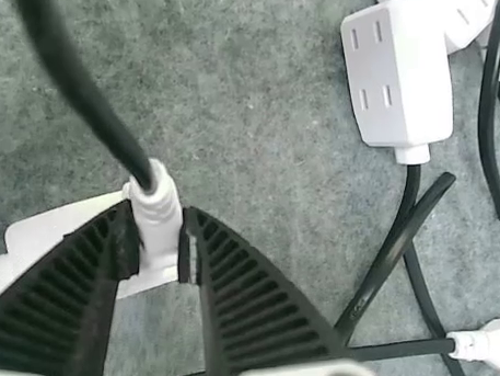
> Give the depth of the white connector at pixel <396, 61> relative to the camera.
16.2 cm
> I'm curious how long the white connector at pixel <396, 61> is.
5.7 cm
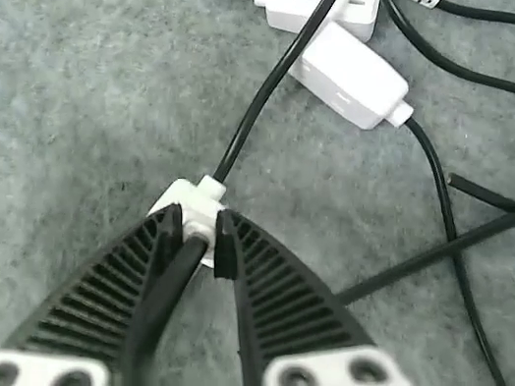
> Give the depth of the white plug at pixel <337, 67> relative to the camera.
18.2 cm
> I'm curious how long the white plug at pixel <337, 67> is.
5.1 cm
